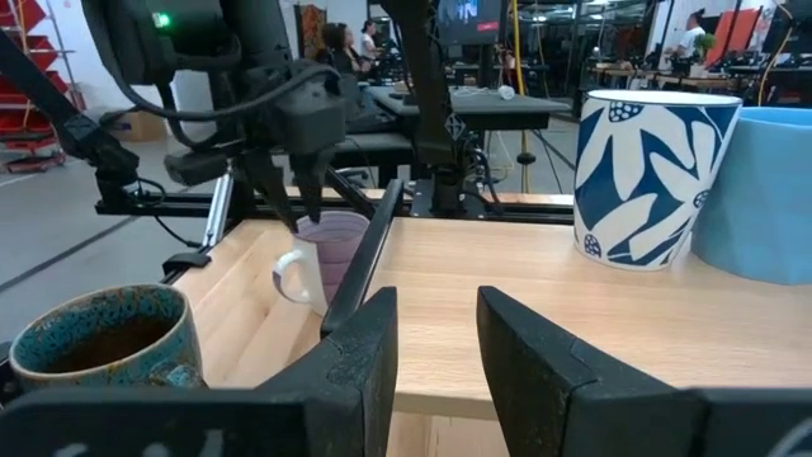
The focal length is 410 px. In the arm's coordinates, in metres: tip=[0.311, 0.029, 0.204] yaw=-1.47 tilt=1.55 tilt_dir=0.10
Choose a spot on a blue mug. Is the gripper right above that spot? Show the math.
Blue mug: at (754, 224)
Spot straight below the gripper: below the image
Error right in the image ≈ 0.209 m
Error up in the image ≈ 0.142 m
Image right, in the arm's axes = (cos(yaw), sin(yaw)) = (cos(-1.47), sin(-1.47)) = (0.101, -0.995)
Image up, in the arm's axes = (-sin(yaw), cos(yaw)) = (0.995, 0.101)
Move = error right × image right + error up × image up = 0.209 × (0.101, -0.995) + 0.142 × (0.995, 0.101) = (0.162, -0.194) m
Target = tip + move = (0.311, 0.029) + (0.162, -0.194) = (0.473, -0.165) m
Length of the move = √(0.162² + (-0.194)²) = 0.253 m
Lined up (within 0.02 m)? 0.253 ≥ 0.02, so no
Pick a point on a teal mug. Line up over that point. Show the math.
Teal mug: at (117, 338)
Spot straight below the gripper: below the image
Error right in the image ≈ -0.227 m
Error up in the image ≈ 0.166 m
Image right, in the arm's axes = (cos(yaw), sin(yaw)) = (cos(-1.47), sin(-1.47)) = (0.101, -0.995)
Image up, in the arm's axes = (-sin(yaw), cos(yaw)) = (0.995, 0.101)
Move = error right × image right + error up × image up = -0.227 × (0.101, -0.995) + 0.166 × (0.995, 0.101) = (0.142, 0.243) m
Target = tip + move = (0.311, 0.029) + (0.142, 0.243) = (0.453, 0.272) m
Length of the move = √(0.142² + 0.243²) = 0.281 m
Lined up to begin with (within 0.02 m)? 0.281 ≥ 0.02, so no
